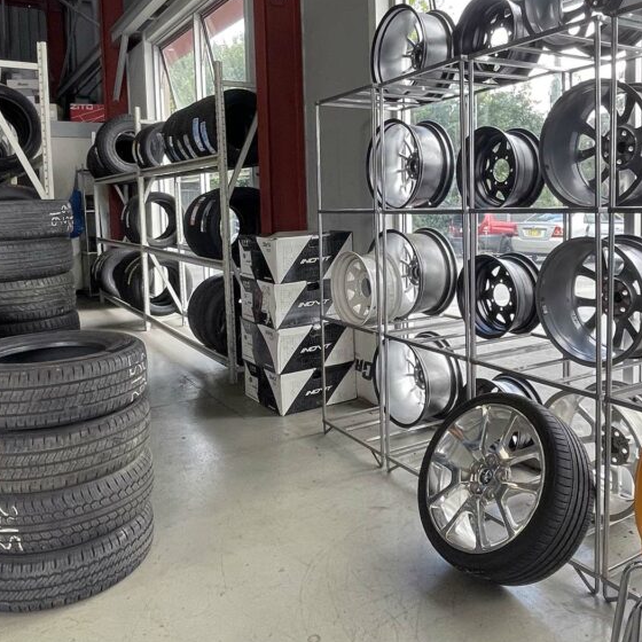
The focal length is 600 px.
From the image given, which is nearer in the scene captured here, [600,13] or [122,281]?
[600,13]

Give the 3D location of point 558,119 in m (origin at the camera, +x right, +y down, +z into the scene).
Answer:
(0.91, -0.78, 2.26)

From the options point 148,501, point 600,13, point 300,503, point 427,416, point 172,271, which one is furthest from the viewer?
point 172,271

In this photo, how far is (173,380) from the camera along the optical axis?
4733mm

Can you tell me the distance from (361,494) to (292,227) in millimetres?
2134

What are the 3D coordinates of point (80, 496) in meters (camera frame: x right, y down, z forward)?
(-0.81, 0.58, 2.09)

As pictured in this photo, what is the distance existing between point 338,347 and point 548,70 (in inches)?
82.4

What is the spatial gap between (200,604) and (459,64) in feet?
7.41

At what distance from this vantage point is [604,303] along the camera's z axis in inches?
79.6

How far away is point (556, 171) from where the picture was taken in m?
2.30

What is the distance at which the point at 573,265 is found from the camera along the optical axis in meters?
2.29

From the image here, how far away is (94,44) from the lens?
1049cm

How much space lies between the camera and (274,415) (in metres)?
3.92

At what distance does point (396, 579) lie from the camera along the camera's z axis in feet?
7.42

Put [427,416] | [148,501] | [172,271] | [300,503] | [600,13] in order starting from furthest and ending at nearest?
1. [172,271]
2. [427,416]
3. [300,503]
4. [148,501]
5. [600,13]

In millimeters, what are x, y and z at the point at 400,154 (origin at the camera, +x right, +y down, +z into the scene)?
(432, -919, 3201)

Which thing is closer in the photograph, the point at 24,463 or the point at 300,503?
the point at 24,463

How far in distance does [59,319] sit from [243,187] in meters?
2.12

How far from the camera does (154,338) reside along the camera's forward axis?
20.3 feet

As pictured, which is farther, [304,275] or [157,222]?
[157,222]

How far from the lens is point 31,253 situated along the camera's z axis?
3.24m

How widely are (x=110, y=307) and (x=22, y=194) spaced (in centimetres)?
253

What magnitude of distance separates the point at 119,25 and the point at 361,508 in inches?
303
